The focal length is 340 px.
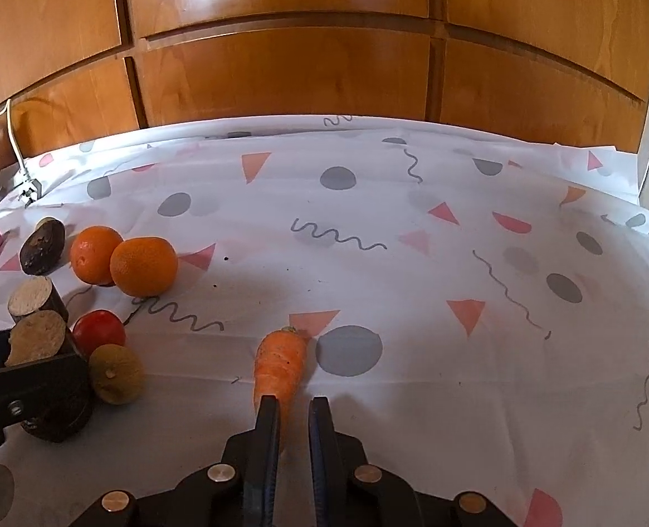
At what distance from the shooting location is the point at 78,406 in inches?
4.20

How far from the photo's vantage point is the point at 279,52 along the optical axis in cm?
36.3

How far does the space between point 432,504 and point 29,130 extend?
0.677 meters

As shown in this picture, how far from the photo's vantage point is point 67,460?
9.7 centimetres

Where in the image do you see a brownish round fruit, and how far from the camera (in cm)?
(116, 374), 11.7 cm

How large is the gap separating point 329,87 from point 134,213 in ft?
0.904

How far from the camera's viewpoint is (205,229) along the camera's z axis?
9.60 inches

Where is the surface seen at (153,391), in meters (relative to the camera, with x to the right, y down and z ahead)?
(-0.076, 0.056, 0.132)

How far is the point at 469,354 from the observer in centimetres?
15.2

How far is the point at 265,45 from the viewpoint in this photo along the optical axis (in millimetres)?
358

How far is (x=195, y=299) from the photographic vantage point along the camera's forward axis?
0.184m

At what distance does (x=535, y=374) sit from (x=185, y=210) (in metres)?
0.270

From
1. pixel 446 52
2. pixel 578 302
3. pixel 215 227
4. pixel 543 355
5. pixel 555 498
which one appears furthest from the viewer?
pixel 446 52

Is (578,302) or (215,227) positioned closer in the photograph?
(578,302)

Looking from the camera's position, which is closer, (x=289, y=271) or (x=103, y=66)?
(x=289, y=271)

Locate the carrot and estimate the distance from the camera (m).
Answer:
(281, 364), 0.134 m

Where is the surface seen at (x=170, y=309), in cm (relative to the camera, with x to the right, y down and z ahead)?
(-8.6, 2.4, 17.7)

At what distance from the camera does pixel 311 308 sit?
178mm

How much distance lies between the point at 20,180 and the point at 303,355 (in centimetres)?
58.3
